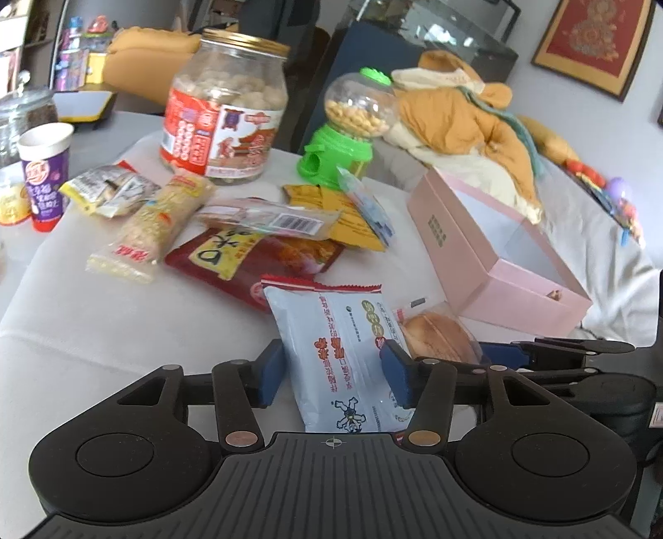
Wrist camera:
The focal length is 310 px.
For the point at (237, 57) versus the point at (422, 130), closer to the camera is the point at (237, 57).
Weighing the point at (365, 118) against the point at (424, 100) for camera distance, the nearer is the point at (365, 118).
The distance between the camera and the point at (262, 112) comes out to 24.4 centimeters.
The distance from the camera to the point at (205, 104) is 21.7 centimeters.
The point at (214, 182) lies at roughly 27.0 centimeters from the camera.
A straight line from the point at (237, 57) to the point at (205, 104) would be 5.2 centimeters long.
